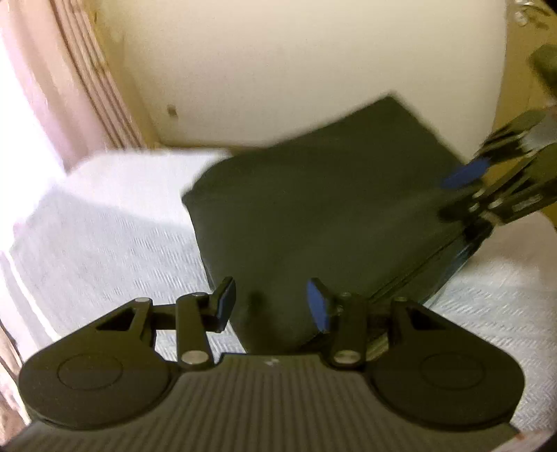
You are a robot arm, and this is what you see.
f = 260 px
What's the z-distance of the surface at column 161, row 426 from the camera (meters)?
Estimated at 0.038 meters.

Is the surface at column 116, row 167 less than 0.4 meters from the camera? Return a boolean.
False

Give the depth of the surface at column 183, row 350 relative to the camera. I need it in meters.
Somewhere near 0.067 meters.

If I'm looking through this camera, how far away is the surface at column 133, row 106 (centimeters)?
Close to 131.7 centimeters.

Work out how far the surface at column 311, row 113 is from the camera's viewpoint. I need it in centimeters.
Close to 113.1 centimeters.

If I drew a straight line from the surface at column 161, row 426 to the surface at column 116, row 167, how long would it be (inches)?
The distance is about 33.7 inches.

